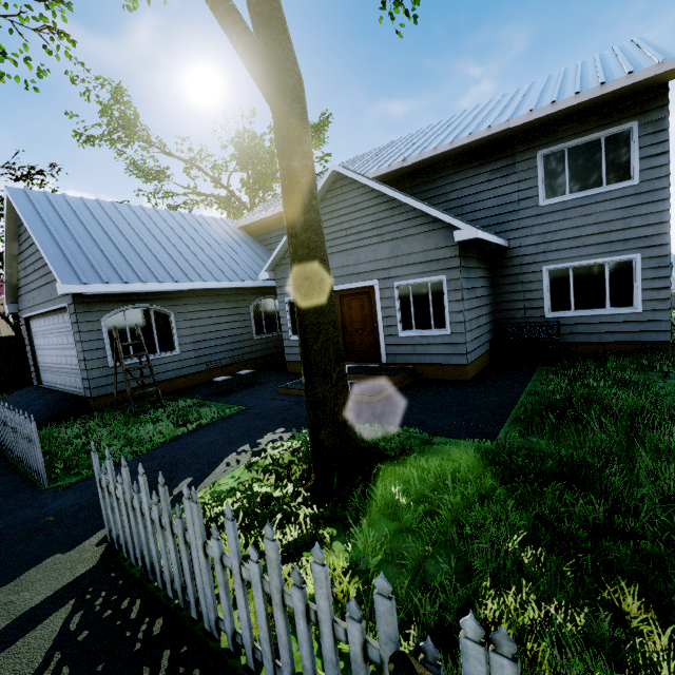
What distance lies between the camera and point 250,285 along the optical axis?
41.0 ft

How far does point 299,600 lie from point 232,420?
18.7ft

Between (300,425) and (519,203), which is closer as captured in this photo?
(300,425)

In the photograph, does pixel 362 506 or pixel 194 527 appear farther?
pixel 362 506

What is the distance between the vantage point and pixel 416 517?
3.41 metres

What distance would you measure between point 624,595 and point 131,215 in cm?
1472

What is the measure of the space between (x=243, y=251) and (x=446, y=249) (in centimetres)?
917

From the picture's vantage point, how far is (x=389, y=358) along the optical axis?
9.08 meters

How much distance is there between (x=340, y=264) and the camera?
959 centimetres

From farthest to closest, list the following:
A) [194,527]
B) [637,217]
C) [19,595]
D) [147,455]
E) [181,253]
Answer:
1. [181,253]
2. [637,217]
3. [147,455]
4. [19,595]
5. [194,527]

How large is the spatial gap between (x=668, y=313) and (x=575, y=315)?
1.78 meters

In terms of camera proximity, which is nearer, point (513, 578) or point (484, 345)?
point (513, 578)

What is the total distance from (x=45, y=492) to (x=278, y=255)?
26.2 feet

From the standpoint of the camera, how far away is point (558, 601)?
2.29 m

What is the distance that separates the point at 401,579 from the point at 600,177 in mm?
10043

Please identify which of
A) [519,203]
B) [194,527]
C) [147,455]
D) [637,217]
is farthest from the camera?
[519,203]

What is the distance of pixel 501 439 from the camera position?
451 centimetres

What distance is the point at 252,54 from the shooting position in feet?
12.3

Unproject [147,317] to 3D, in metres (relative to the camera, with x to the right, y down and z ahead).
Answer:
(-5.69, -0.58, 10.09)

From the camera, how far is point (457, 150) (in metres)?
9.73

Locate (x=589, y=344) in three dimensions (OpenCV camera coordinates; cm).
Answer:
(663, 18, 889)

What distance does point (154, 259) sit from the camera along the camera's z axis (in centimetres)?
1062

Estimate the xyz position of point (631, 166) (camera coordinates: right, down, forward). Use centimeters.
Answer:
(689, -402, 792)
